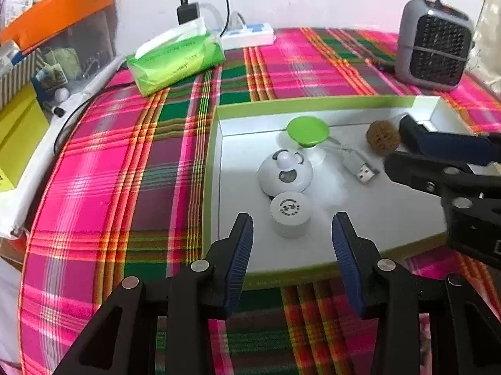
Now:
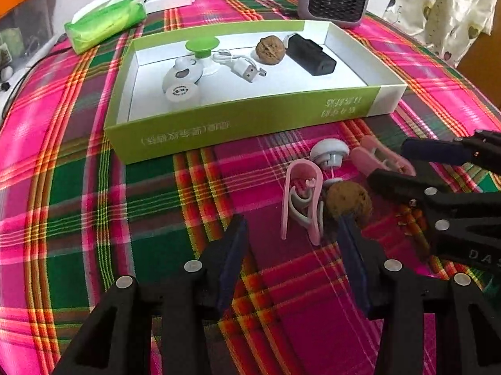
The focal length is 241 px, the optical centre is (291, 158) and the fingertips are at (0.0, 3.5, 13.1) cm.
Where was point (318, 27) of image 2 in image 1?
[427, 104]
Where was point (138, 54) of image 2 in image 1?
[223, 124]
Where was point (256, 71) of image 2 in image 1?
[371, 172]
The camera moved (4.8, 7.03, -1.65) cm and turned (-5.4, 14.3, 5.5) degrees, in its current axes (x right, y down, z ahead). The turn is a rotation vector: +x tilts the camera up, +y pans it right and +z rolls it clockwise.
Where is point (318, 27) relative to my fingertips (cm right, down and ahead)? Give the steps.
Match in image 1: (427, 104)
Lens distortion: too large to triangulate
Depth ≈ 27.2 cm
Right of the camera ≈ 3.4 cm
Down from the camera ≈ -16.5 cm
From the fingertips = (right, down, depth) - fingertips = (3.4, -16.5, 27.2) - (0.0, 3.5, 13.1) = (3.4, -20.0, 14.1) cm
Between the fingers? no
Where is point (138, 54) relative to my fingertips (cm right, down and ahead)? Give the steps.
Match in image 1: (223, 124)
Lens distortion: too large to triangulate
Depth ≈ 20.3 cm
Right of the camera ≈ -16.4 cm
Down from the camera ≈ -11.2 cm
From the fingertips = (right, down, depth) - fingertips = (-16.4, -11.2, 20.3) - (0.0, 3.5, 13.1) = (-16.4, -14.7, 7.2) cm
Between the fingers? no
